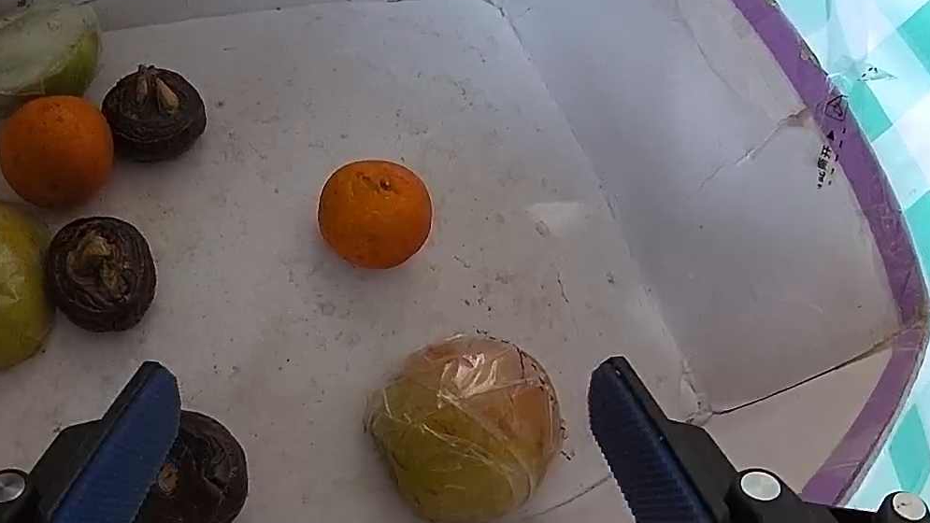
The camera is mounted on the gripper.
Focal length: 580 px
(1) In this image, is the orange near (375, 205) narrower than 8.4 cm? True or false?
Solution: True.
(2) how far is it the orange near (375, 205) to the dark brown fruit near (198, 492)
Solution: 10.4 cm.
